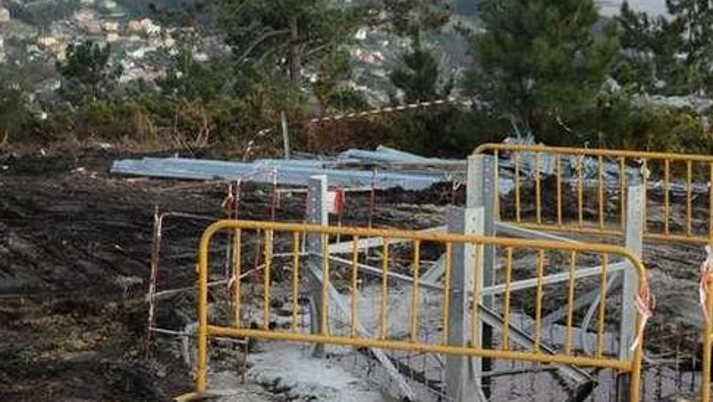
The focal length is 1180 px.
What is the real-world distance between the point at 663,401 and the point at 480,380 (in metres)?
1.29

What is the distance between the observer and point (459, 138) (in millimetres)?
18747

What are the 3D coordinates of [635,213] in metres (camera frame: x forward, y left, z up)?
(8.06, -1.94, -0.09)

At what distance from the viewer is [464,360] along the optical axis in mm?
7759

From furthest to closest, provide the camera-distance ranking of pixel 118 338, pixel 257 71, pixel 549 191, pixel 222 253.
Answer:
pixel 257 71
pixel 549 191
pixel 222 253
pixel 118 338

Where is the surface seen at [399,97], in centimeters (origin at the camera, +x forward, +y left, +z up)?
(2357, -87, 208)

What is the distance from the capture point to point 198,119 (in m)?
21.2

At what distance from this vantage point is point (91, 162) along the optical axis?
59.0 feet

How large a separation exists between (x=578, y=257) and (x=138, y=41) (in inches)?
1147

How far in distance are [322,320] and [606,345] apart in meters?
2.56

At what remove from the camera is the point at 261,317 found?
9.83 meters

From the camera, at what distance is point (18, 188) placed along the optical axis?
15.7 metres

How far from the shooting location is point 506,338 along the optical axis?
7733 mm

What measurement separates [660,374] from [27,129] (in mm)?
15244

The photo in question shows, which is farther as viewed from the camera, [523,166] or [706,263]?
[523,166]

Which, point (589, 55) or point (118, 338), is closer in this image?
point (118, 338)

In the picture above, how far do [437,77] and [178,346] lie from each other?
593 inches

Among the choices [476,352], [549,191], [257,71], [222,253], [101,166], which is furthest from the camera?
[257,71]

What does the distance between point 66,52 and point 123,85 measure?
1971 millimetres

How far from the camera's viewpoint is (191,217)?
1374 centimetres

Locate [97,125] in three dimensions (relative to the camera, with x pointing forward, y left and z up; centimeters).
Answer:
(2110, 456, 134)

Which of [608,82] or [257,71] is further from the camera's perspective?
[257,71]

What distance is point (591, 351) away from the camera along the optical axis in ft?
31.2
